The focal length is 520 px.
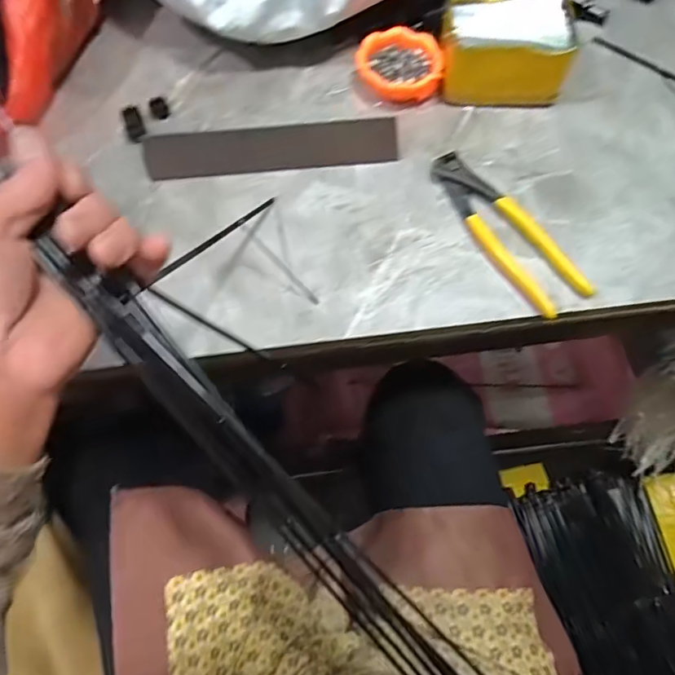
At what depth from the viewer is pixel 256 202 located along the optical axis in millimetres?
438

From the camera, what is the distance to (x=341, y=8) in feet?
1.526

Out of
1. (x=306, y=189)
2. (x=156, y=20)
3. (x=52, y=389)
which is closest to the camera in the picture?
(x=52, y=389)

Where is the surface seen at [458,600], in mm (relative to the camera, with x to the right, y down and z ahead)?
(105, 229, 454)

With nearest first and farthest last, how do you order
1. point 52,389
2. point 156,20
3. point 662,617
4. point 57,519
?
point 52,389
point 156,20
point 57,519
point 662,617

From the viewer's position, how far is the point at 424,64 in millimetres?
498

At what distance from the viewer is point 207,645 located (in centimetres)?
44.5

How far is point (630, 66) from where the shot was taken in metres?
0.523

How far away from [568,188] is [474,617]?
38.3 centimetres

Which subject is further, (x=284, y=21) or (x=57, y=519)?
(x=57, y=519)

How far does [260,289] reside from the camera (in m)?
0.408

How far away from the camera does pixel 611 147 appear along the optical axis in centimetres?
48.5

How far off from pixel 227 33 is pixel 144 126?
11.4 centimetres

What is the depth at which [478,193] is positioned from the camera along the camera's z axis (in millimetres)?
448

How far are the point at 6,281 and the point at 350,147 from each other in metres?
0.326

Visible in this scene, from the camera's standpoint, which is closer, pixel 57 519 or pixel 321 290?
pixel 321 290

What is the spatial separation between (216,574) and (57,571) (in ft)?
1.043

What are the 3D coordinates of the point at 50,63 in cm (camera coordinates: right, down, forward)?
(-25.3, -24.2, 46.1)

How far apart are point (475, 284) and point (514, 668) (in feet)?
1.035

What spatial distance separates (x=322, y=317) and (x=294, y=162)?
16.2 cm

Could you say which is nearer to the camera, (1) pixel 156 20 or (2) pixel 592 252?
(2) pixel 592 252

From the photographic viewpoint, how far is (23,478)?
0.227m

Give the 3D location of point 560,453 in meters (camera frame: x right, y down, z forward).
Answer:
(0.484, 0.252, 1.133)
